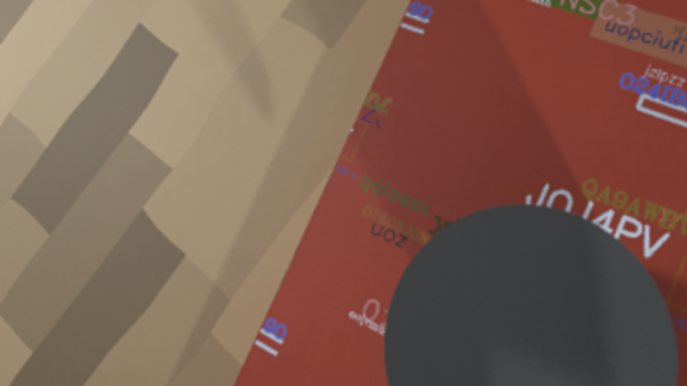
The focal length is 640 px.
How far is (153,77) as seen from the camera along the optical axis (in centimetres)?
27.6

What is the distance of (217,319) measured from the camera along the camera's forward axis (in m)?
0.249

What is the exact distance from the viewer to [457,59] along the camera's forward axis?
0.193 meters

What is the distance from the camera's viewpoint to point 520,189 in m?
0.181

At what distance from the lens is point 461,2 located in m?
0.195

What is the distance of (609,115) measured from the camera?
0.173 meters

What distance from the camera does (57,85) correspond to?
0.967 feet

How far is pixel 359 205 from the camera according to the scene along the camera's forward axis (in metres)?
0.199

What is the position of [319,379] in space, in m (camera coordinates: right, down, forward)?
(-0.007, 0.055, 0.196)

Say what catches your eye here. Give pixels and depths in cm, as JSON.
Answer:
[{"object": "book", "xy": [641, 144], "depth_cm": 16.9}, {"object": "cylinder", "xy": [530, 343], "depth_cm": 9.4}]
